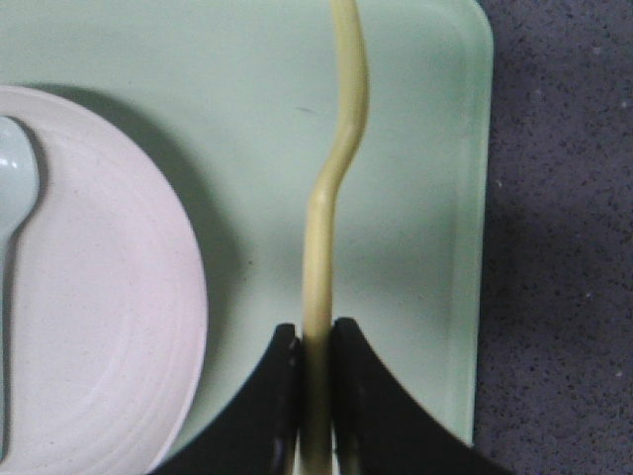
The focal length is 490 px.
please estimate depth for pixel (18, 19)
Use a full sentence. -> From the viewpoint of this photo, pixel (18, 19) is 9.4 inches away.
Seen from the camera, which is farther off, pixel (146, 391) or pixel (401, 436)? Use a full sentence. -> In terms of distance to the camera, between pixel (146, 391) and pixel (401, 436) the larger belongs to pixel (146, 391).
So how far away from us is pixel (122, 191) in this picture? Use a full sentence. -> The photo places pixel (122, 191) at a depth of 8.7 inches.
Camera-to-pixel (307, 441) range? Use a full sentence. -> Pixel (307, 441) lies at roughly 3.7 inches from the camera.
